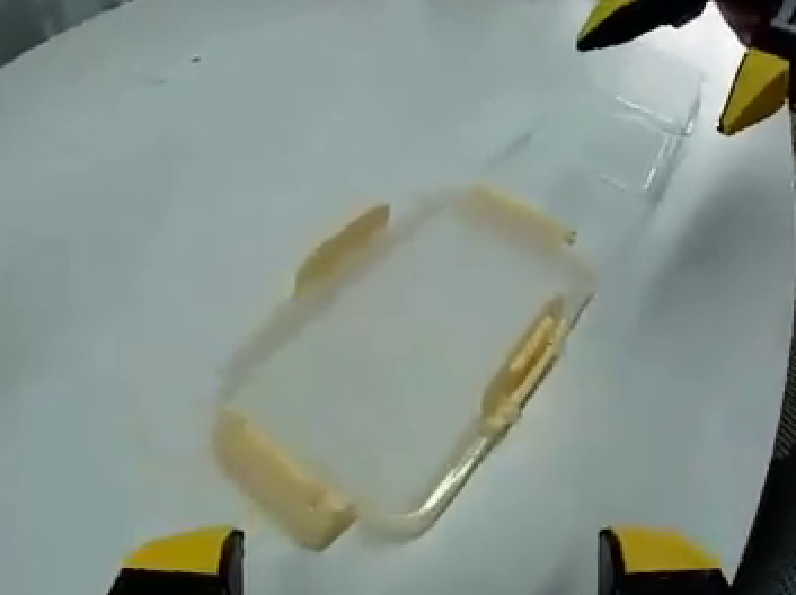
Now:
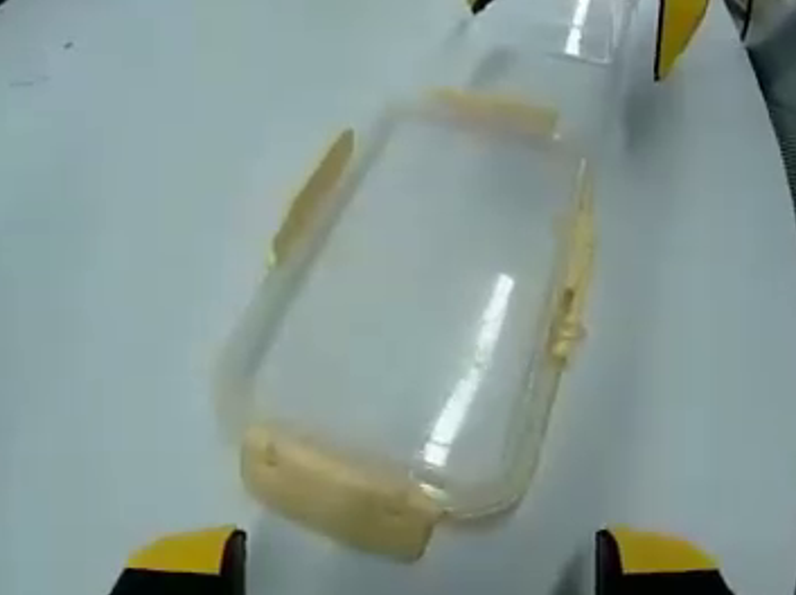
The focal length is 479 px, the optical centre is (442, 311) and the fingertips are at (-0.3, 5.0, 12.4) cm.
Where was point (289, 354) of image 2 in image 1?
[281, 367]
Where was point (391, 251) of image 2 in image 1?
[390, 311]
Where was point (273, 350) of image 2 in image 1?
[269, 363]
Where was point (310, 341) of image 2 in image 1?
[301, 362]
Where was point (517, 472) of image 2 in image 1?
[431, 506]
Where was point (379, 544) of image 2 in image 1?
[299, 525]
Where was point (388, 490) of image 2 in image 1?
[321, 486]
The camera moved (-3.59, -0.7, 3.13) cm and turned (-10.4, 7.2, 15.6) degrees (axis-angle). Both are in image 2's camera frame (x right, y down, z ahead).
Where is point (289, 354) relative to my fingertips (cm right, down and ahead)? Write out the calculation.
Same point in image 1: (281, 367)
Lens distortion: small
Corrected for the turn = (281, 367) rotated by (10.4, -7.2, -15.6) degrees = (224, 332)
Parallax in x = 224 - 289 = -65 px
Pixels from centre = 224 - 442 = -218 px
Depth = (focal length × move right - pixels from centre × move ahead) / parallax = (479 × (-3.59) - (-218) × 3.13) / (-65) = (-1719.61 - (-682.34)) / (-65) = -1037.27 / (-65) = 16.0 cm
Right of the camera ≈ -5.3 cm
Down from the camera ≈ 1.5 cm
From the fingertips = (right, down, depth) - fingertips = (-5.3, 1.5, 16.0) - (-0.3, 5.0, 12.4) = (-5.0, -3.5, 3.6) cm
If I closed now, would that point be between the fingertips? no
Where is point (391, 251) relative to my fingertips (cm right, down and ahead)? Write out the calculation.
Same point in image 1: (390, 311)
Lens distortion: small
Corrected for the turn = (390, 311) rotated by (10.4, -7.2, -15.6) degrees = (317, 246)
Parallax in x = 317 - 391 = -74 px
Pixels from centre = 317 - 442 = -125 px
Depth = (focal length × move right - pixels from centre × move ahead) / parallax = (479 × (-3.59) - (-125) × 3.13) / (-74) = (-1719.61 - (-391.25)) / (-74) = -1328.36 / (-74) = 18.0 cm
Right of the camera = (x - centre x) × depth / focal length = (391 - 442) × 18.0 / 479 = -1.9 cm
Down from the camera = (y - centre y) × depth / focal length = (251 - 311) × 18.0 / 479 = -2.3 cm
From the fingertips = (right, down, depth) - fingertips = (-1.9, -2.3, 18.0) - (-0.3, 5.0, 12.4) = (-1.6, -7.3, 5.6) cm
If I closed now, would that point be between the fingertips? no
